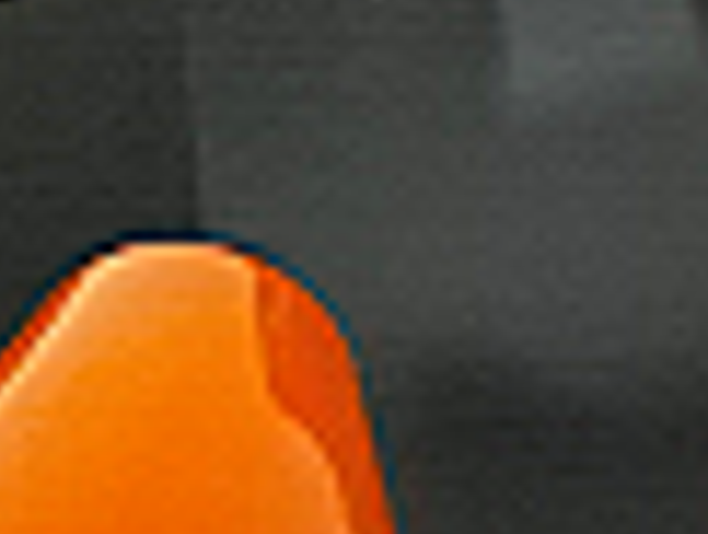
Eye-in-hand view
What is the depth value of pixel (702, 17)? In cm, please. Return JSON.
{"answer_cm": 41.4}
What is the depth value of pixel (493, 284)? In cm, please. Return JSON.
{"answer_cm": 41.4}
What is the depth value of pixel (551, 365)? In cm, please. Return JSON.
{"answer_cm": 40.1}
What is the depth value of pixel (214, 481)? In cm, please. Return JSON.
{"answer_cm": 10.5}
